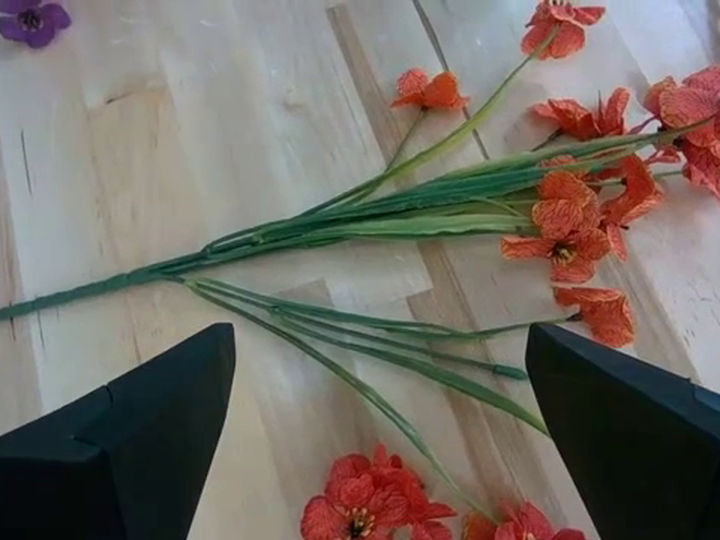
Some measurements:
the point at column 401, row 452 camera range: 198 millimetres
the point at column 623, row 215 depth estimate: 184 millimetres
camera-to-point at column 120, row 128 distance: 238 millimetres
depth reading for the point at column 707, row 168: 193 millimetres
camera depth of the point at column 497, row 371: 203 millimetres
